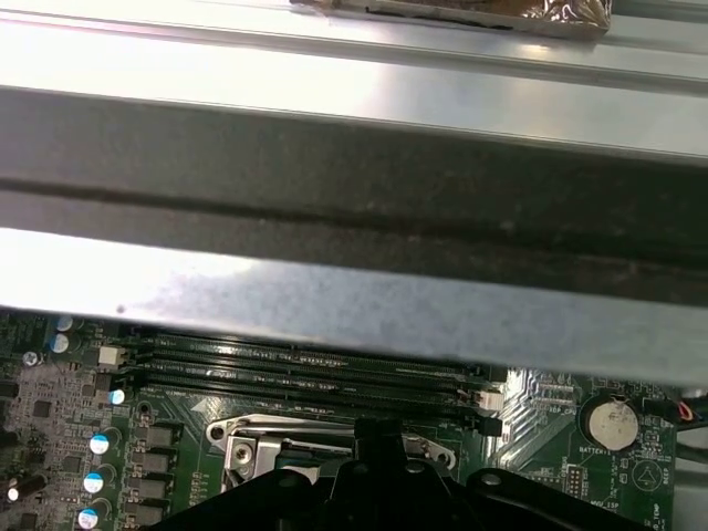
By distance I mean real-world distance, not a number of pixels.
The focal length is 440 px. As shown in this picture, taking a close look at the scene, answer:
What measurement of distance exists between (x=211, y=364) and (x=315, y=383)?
0.144 feet

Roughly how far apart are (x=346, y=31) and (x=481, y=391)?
182 millimetres

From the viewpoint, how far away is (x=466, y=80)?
219 millimetres

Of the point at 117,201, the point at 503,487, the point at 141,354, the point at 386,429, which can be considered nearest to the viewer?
the point at 117,201

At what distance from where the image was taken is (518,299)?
3.7 cm

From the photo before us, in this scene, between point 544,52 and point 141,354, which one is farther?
point 544,52

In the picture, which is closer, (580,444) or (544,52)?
(580,444)

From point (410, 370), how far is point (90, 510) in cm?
13.8

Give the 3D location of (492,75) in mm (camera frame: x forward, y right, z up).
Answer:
(219, 71, 98)

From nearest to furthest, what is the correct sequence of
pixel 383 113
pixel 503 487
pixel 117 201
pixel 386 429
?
1. pixel 117 201
2. pixel 503 487
3. pixel 386 429
4. pixel 383 113

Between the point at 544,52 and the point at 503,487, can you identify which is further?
the point at 544,52

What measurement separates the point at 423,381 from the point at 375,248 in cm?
15.4

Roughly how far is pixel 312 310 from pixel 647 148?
241mm

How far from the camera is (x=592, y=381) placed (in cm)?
18.2

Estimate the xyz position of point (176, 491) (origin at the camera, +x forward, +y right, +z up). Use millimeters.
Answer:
(179, -72, -91)

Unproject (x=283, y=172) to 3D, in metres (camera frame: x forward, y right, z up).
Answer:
(0.037, -0.006, 0.008)

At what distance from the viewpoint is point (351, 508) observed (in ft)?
0.30

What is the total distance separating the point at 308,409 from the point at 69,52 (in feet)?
0.70

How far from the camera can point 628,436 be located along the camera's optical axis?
17.5 centimetres

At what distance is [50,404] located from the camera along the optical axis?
181 mm

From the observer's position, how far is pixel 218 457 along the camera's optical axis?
180 mm

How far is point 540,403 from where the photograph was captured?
182 mm

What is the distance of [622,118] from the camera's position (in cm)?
21.6
